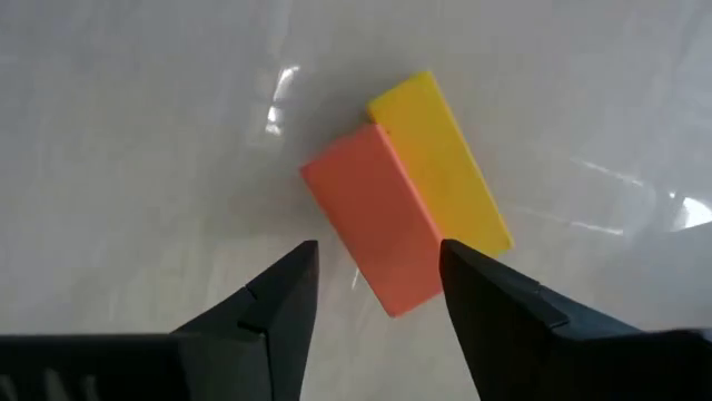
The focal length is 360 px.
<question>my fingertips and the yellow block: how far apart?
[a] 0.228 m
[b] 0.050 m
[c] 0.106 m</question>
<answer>b</answer>
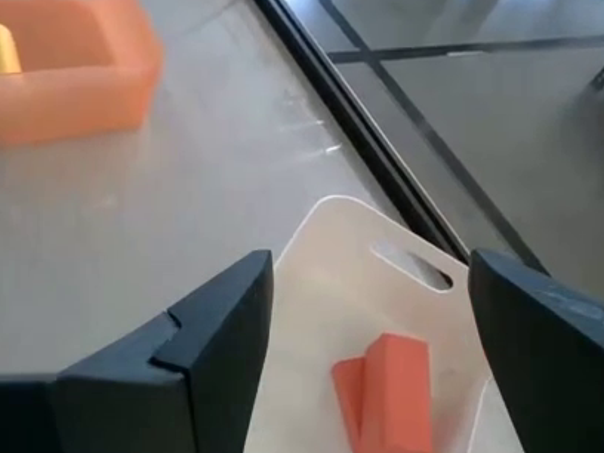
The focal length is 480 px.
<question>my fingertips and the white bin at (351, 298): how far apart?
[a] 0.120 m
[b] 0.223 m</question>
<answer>b</answer>
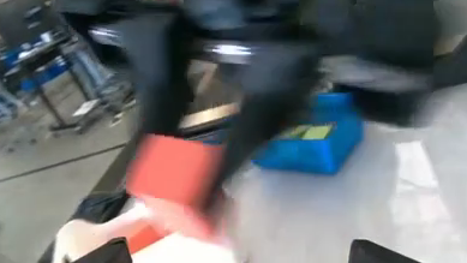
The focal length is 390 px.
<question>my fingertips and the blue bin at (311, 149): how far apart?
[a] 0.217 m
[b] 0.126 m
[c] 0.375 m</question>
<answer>c</answer>
